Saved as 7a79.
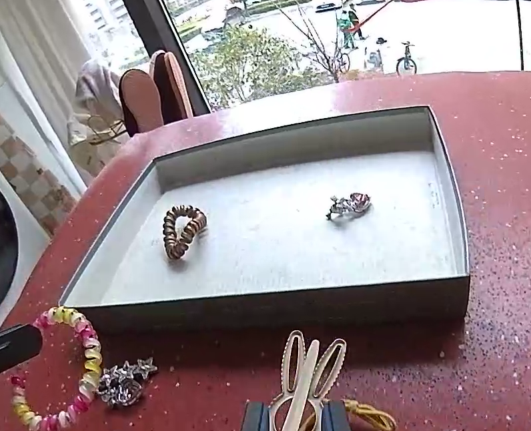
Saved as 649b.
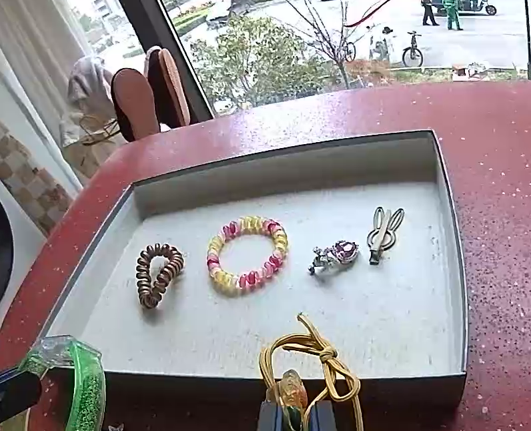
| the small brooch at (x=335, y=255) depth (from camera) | 26.4 centimetres |
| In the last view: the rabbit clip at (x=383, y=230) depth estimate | 27.3 centimetres |
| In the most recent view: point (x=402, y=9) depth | 101.4 centimetres |
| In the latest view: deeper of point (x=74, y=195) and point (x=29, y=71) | point (x=74, y=195) |
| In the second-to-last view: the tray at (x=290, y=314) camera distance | 23.0 centimetres |
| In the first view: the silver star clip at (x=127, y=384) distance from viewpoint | 24.3 centimetres |
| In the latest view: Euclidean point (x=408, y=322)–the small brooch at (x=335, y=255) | 6.8 centimetres |
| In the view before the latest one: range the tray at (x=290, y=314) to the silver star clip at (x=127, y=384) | 11.9 centimetres |
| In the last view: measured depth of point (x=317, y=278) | 26.4 centimetres |
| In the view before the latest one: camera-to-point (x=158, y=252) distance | 35.0 centimetres |
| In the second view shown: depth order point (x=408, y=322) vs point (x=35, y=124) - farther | point (x=35, y=124) |
